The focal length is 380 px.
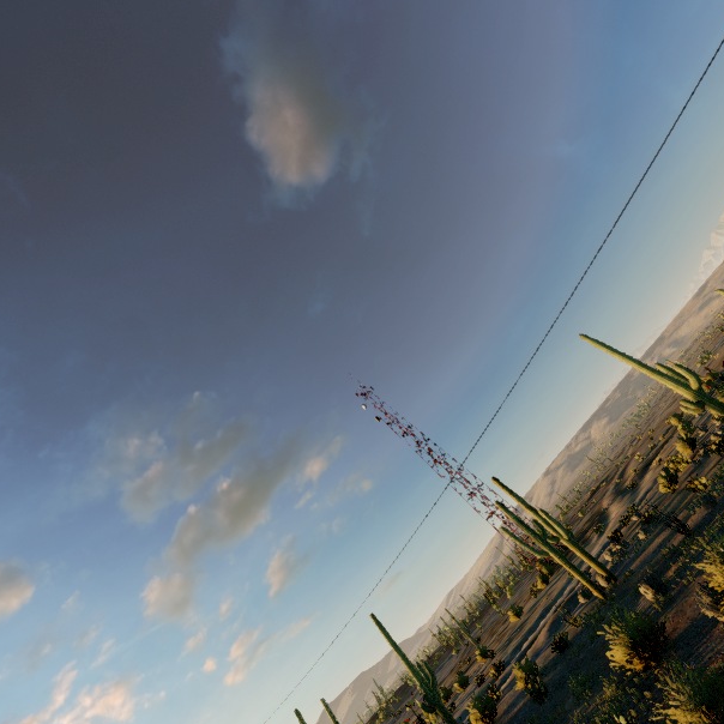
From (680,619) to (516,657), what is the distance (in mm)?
28687

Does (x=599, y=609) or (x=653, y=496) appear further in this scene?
(x=653, y=496)

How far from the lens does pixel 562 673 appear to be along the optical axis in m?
21.9

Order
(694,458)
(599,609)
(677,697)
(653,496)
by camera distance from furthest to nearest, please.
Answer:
1. (653,496)
2. (694,458)
3. (599,609)
4. (677,697)

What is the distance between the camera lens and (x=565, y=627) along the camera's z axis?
2915 cm

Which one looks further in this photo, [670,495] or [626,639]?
[670,495]

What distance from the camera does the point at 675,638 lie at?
14395 millimetres

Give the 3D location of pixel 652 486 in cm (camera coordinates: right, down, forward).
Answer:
(3602, 1535, 4883)

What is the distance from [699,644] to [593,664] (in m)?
8.26

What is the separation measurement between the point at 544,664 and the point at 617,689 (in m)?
13.1

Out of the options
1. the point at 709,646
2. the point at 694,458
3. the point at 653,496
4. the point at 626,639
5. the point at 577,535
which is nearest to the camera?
the point at 709,646

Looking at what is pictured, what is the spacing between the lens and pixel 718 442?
28.2 m

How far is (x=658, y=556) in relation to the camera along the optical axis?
2339 cm

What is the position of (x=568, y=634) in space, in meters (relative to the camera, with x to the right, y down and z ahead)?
(13.87, 18.32, 26.53)

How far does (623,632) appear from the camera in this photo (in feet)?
46.1

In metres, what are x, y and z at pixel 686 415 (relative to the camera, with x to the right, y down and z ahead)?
(61.14, 9.98, 74.17)

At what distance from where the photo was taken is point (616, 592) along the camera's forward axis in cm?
2474

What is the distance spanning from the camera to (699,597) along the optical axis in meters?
13.1

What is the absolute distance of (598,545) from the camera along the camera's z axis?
47.2 meters

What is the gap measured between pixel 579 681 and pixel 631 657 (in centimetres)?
634

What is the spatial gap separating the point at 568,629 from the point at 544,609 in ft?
70.0

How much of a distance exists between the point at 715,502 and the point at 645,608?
23.9ft

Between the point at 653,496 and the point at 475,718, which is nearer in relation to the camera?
the point at 475,718
